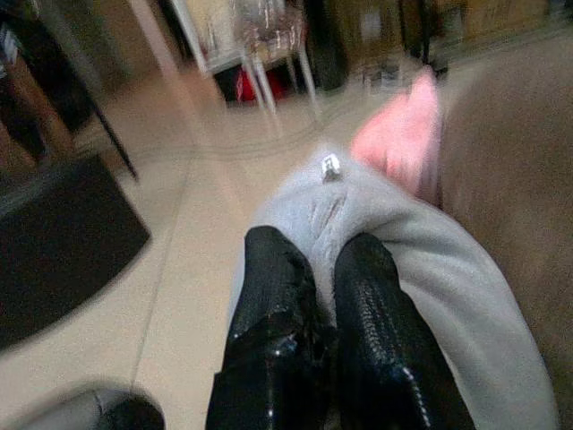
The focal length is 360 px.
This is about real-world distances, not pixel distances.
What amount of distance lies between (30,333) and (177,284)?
1.213ft

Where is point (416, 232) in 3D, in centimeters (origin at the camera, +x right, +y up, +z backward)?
(3.8, -0.6, -10.6)

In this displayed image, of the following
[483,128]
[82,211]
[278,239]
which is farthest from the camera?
[82,211]

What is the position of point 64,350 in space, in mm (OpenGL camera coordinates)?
(-515, -320, -839)

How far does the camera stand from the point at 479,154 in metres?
0.25

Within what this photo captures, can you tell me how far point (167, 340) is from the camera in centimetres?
77.4

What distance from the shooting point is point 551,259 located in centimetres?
15.4

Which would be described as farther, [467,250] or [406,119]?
[406,119]

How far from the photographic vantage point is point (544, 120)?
22.8 cm

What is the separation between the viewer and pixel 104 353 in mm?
808

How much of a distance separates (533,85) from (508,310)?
22.9 cm

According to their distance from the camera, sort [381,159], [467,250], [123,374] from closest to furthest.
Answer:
[467,250] < [381,159] < [123,374]

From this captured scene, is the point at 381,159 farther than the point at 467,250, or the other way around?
the point at 381,159

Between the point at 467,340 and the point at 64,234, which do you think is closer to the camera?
the point at 467,340

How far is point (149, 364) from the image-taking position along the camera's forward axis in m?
0.74

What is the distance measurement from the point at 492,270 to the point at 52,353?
3.289ft

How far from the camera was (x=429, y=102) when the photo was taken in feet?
1.52

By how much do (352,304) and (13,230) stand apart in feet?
3.25

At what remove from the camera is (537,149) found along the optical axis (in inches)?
8.40

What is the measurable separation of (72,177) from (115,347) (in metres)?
0.43

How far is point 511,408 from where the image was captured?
92 millimetres

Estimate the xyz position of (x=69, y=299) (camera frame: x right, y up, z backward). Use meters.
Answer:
(-0.552, -0.222, -0.918)
